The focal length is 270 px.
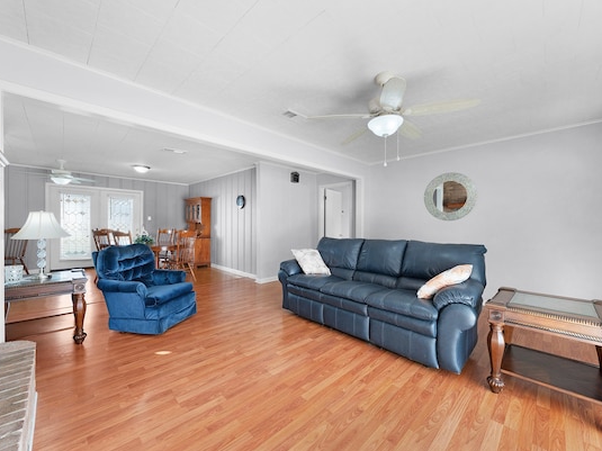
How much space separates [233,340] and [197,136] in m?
2.27

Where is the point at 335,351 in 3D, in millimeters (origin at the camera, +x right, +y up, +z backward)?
(339, -1216, -2531)

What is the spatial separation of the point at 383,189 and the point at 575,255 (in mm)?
3056

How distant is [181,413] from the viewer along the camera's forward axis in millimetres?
1698

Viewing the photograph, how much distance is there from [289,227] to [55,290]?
3964 millimetres

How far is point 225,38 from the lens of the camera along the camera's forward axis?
1999 mm

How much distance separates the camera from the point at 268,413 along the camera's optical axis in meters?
1.70

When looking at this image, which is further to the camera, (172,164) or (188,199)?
(188,199)

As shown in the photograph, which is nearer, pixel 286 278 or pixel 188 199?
pixel 286 278

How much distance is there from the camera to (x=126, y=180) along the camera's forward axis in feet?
24.6

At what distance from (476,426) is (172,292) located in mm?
2917

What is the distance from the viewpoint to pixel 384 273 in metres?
3.22

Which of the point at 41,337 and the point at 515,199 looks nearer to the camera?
the point at 41,337

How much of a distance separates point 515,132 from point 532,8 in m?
2.65

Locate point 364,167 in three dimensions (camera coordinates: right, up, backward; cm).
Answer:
(134, 123, -564)

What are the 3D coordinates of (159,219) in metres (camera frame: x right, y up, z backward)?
(-4.19, 0.15, -8.01)

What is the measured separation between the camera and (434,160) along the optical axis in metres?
4.74

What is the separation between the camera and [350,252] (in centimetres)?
360

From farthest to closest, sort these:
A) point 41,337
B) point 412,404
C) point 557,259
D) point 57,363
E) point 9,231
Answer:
1. point 9,231
2. point 557,259
3. point 41,337
4. point 57,363
5. point 412,404

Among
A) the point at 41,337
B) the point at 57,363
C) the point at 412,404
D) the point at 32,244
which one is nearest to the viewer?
the point at 412,404

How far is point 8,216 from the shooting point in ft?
20.1

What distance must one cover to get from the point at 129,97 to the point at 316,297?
9.15 ft

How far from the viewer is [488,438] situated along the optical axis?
1474mm
